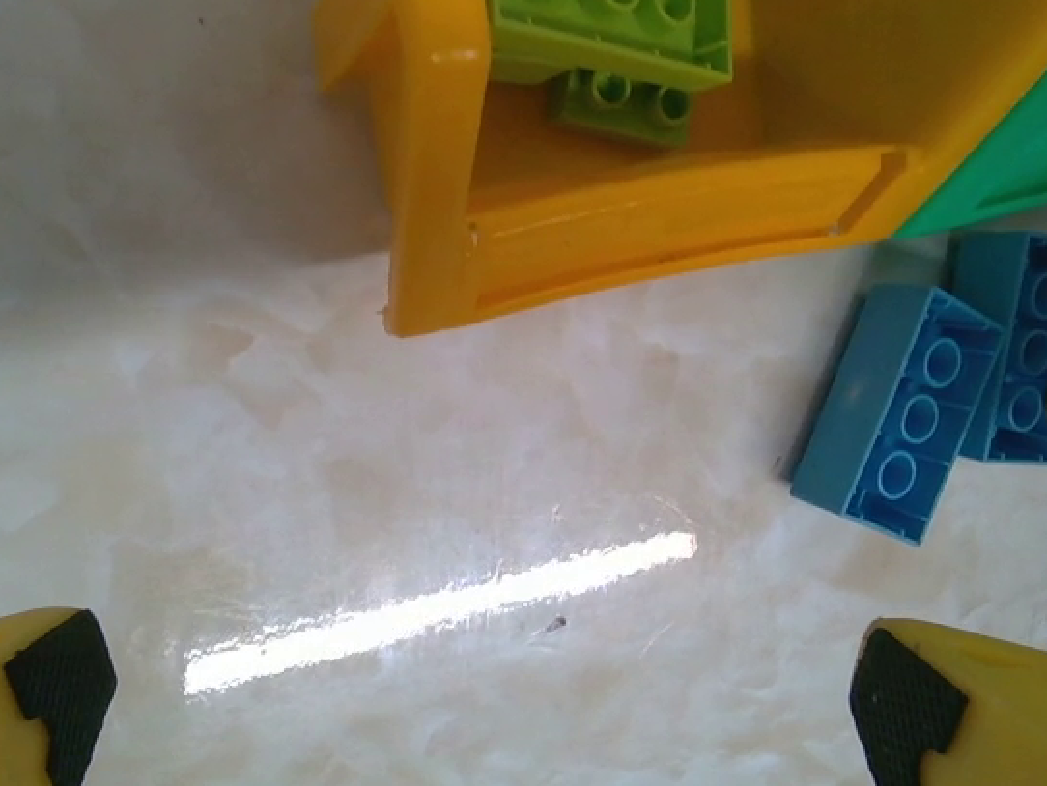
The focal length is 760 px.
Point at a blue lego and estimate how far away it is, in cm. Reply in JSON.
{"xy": [920, 354], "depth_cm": 19.9}
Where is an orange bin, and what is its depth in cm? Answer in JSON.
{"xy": [895, 26], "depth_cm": 15.4}
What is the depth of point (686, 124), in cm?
17.6
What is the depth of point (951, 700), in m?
0.07
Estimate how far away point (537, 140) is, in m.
0.17
